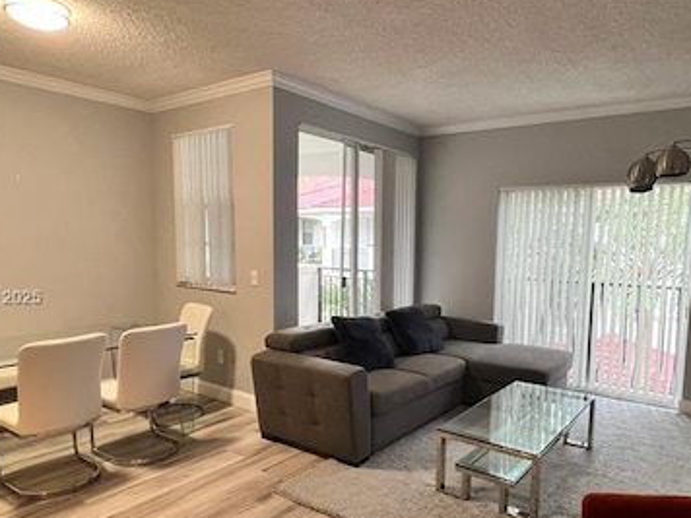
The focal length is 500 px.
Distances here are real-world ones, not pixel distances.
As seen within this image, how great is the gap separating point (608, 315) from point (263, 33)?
143 inches

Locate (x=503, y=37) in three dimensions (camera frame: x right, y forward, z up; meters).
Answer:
(0.96, 3.00, 1.30)

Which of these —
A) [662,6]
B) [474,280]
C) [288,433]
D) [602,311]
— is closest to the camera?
[662,6]

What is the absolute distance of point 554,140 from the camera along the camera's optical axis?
4655 mm

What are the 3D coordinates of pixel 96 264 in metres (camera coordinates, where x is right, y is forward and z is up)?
(-2.10, 4.68, -0.08)

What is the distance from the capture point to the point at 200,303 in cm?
465

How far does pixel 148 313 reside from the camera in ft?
16.6

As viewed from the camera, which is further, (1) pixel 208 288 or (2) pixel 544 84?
(1) pixel 208 288

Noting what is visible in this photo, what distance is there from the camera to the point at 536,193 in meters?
4.79

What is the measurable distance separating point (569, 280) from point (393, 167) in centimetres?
216

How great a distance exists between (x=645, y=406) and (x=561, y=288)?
1.30 metres

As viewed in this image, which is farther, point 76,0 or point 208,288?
point 208,288

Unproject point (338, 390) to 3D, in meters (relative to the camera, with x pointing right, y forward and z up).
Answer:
(-0.02, 3.09, -0.83)

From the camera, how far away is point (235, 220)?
4.30 m

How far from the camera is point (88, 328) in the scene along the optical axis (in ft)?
13.9

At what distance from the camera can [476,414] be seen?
9.73 feet

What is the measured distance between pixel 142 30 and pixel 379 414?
273cm

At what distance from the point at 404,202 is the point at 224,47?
2603mm

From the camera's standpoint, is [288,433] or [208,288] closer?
[288,433]

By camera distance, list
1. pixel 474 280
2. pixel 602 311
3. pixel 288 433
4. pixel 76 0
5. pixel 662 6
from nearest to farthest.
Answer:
pixel 662 6 → pixel 76 0 → pixel 288 433 → pixel 602 311 → pixel 474 280

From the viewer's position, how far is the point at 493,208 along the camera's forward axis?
16.5 feet

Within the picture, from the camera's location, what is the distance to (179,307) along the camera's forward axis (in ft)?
16.0

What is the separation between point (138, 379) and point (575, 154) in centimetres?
402
